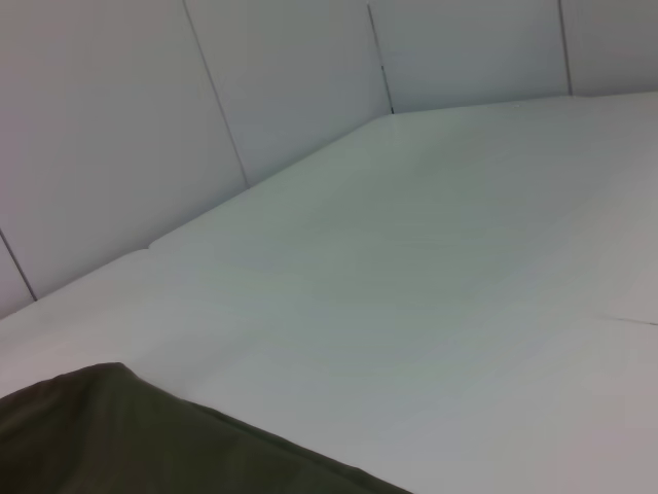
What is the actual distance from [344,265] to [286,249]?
0.12 metres

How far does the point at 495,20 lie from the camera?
3.429 feet

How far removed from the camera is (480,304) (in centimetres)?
50.9

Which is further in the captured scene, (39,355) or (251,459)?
(39,355)

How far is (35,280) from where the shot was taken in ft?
2.81

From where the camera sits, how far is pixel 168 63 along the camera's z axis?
3.170 ft

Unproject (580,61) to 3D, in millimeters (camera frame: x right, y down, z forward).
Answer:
(379, -290, 971)

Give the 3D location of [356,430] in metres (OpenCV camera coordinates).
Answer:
(0.014, 0.118, 0.408)

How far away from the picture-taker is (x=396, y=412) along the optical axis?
1.359ft

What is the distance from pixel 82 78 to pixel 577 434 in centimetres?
79.2

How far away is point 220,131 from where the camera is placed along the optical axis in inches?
41.03

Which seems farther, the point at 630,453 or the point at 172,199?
the point at 172,199

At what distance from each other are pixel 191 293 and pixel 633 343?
463mm

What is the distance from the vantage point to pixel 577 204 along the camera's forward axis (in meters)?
0.63

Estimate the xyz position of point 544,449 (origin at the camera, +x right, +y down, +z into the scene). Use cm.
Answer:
(11.7, 11.1, 35.0)

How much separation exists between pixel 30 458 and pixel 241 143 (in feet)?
2.23

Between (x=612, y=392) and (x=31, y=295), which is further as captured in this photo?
(x=31, y=295)

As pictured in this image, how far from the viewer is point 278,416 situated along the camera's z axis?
1.464ft

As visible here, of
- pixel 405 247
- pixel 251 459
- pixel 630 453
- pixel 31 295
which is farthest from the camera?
pixel 31 295

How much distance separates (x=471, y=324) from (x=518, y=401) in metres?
0.10

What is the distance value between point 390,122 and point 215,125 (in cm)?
36.7

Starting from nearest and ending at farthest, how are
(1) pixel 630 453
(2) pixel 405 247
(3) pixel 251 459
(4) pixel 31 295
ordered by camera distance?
(1) pixel 630 453 < (3) pixel 251 459 < (2) pixel 405 247 < (4) pixel 31 295

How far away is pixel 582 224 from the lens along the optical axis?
588 millimetres
